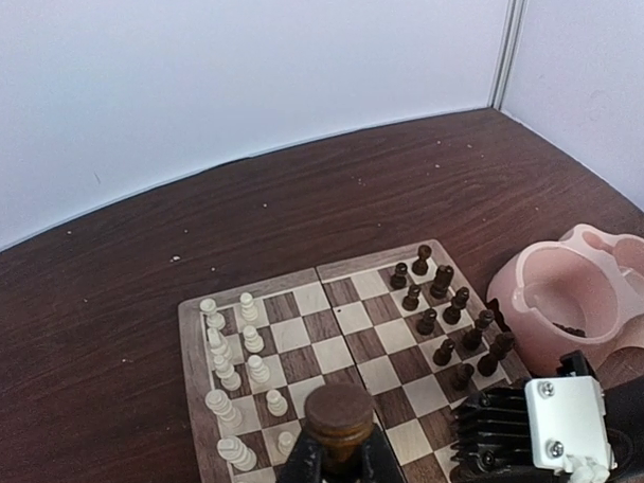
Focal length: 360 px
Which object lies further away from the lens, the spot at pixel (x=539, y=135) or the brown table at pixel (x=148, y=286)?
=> the spot at pixel (x=539, y=135)
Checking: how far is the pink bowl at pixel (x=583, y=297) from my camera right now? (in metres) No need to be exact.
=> about 0.33 metres
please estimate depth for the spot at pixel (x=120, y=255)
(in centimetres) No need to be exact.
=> about 41 centimetres
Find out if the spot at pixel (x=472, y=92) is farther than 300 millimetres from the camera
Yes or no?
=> yes
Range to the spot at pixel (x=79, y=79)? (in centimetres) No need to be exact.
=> about 39 centimetres
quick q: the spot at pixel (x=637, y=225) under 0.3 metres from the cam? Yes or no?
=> no
